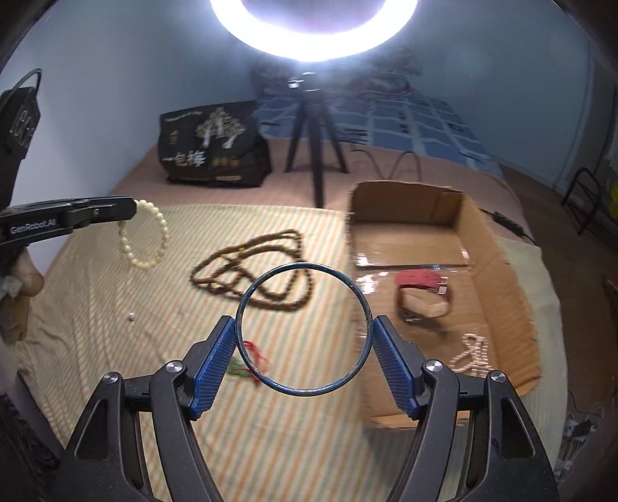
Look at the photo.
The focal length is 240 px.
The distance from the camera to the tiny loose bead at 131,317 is 23.7 centimetres.
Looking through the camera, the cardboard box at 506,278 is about 18.4 centimetres away.
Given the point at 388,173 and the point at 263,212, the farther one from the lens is the point at 388,173.
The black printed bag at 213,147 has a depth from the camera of 36.2 centimetres.
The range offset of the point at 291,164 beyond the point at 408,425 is 30.7 centimetres.
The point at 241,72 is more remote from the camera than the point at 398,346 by 74.6 centimetres.
